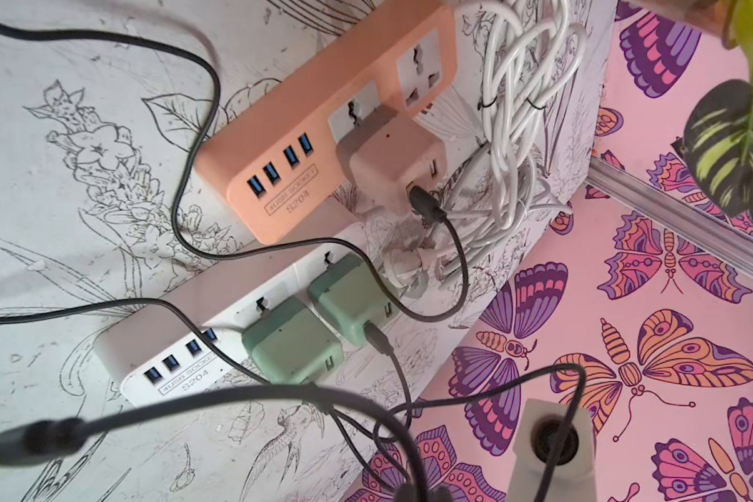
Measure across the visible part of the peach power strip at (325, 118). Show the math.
Physical size: about 15.6 cm
Edge pixels: (228, 204), (450, 8)
Size in pixels = sqrt((450 - 228)^2 + (204 - 8)^2) = 296 px
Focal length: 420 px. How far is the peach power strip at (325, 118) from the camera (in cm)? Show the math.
Distance from the camera = focal length * physical size / size in pixels = 420 * 15.6 / 296 = 22.1 cm
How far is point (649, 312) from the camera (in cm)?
69.6
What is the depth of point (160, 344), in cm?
21.4
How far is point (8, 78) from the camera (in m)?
0.14
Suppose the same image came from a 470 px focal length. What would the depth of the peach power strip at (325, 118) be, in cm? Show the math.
Distance from the camera = focal length * physical size / size in pixels = 470 * 15.6 / 296 = 24.8 cm
